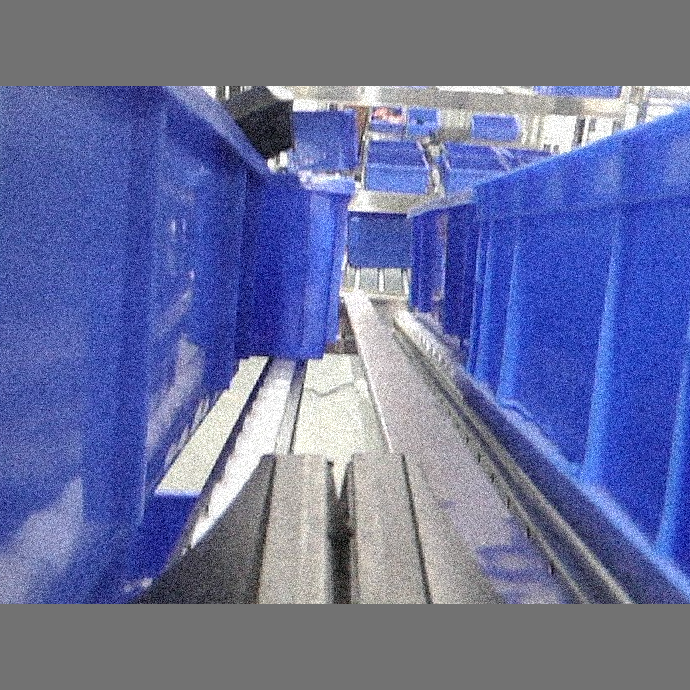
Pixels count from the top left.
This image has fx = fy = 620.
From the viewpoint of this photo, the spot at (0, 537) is 13cm away.
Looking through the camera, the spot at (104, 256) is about 18cm away.
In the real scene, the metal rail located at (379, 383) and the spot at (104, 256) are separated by 37cm, point to point.
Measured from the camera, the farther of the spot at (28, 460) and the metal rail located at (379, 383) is the metal rail located at (379, 383).
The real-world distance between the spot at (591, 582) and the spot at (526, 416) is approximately 10cm.
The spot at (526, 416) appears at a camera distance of 35cm.
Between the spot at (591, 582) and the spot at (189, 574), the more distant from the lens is the spot at (591, 582).
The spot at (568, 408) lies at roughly 31cm from the camera.
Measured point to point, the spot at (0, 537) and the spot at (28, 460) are 2cm apart.
